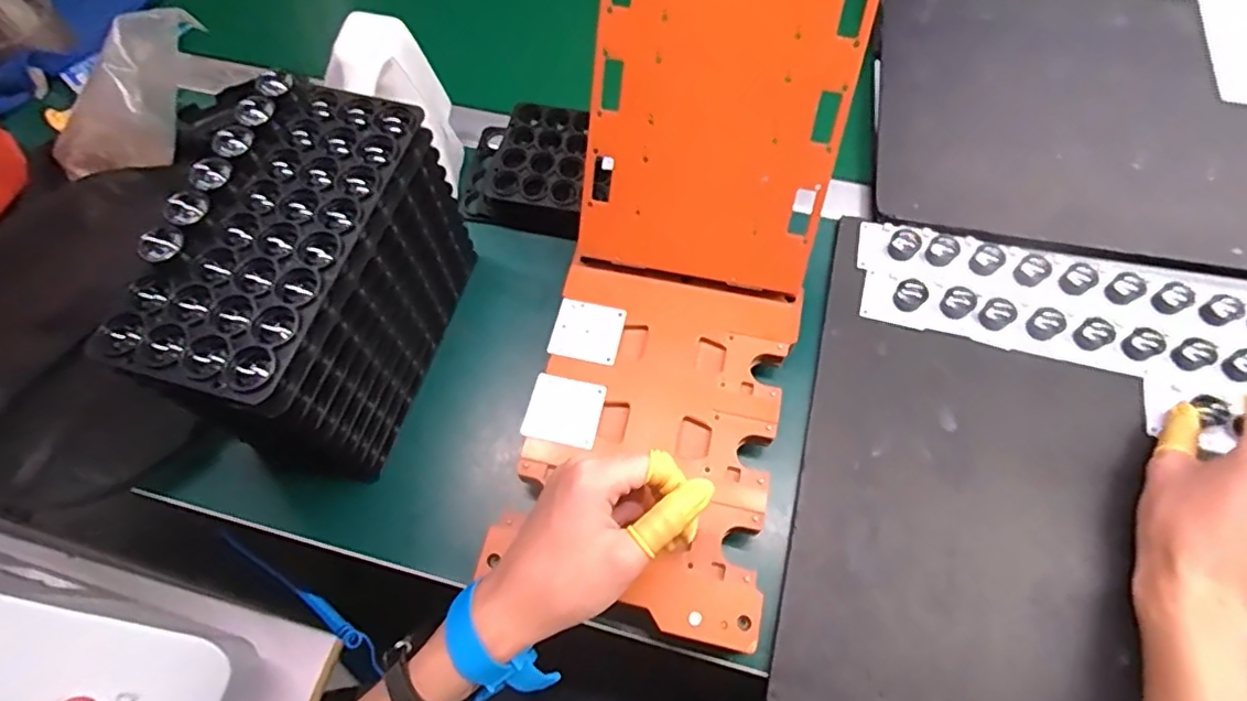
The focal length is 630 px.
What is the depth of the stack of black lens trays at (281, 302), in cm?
40.6
